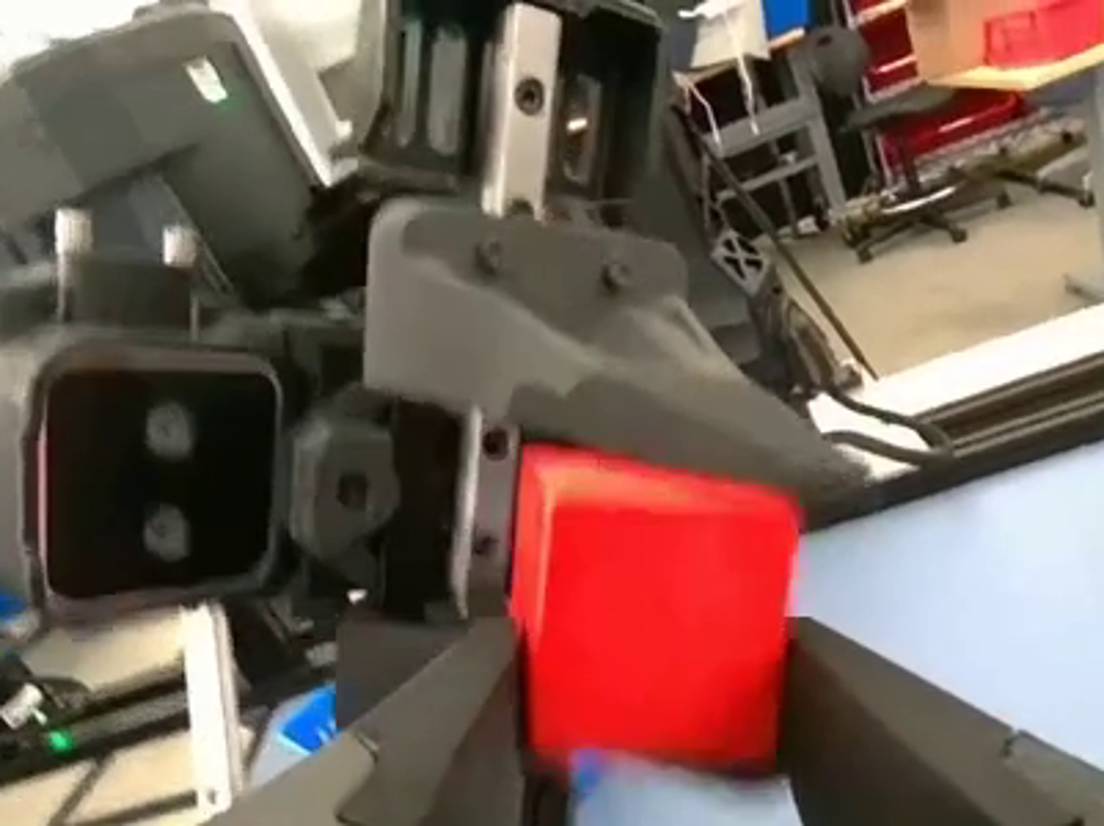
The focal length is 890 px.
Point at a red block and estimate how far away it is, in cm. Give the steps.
Position in the image: (656, 549)
Opposite edges: (633, 752), (663, 470)
Apparent span = sqrt((663 - 633)^2 + (752 - 470)^2) = 284 px
Physical span ≈ 3.1 cm
Depth = focal length * physical span / apparent span = 890 * 3.1 / 284 = 9.7 cm
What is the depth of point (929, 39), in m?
2.234
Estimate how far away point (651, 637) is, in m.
0.097
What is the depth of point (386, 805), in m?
0.061
